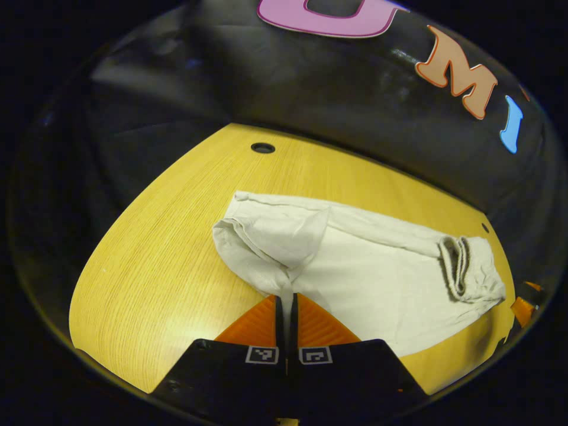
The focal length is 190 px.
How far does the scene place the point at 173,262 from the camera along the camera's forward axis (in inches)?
6.97

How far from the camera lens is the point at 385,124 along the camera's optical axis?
0.430 meters

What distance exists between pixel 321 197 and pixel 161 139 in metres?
0.592

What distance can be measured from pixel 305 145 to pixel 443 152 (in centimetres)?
48.6

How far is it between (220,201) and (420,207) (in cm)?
45.4

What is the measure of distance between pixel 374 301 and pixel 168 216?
28.4cm

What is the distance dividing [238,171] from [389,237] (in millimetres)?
285

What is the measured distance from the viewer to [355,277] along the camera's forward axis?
19.5cm

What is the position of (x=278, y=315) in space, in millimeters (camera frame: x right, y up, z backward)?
(-4, -74, -104)

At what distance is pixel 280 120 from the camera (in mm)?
490

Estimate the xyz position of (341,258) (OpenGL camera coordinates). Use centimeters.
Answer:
(6.8, -6.1, -21.2)

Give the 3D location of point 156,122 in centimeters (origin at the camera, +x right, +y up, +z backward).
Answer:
(-41.9, 34.0, -44.7)

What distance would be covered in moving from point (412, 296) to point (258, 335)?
0.211 metres

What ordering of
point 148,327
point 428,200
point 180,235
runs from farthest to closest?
1. point 428,200
2. point 180,235
3. point 148,327

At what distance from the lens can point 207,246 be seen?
204mm

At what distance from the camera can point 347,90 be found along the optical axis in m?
0.373

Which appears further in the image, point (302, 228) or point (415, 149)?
point (415, 149)

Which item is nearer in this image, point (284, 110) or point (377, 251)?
point (377, 251)

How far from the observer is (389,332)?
14.3cm

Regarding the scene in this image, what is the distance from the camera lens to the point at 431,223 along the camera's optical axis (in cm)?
34.8

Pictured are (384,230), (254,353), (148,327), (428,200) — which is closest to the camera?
(254,353)

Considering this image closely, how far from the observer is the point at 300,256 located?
0.198m

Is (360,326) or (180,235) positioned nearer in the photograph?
(360,326)
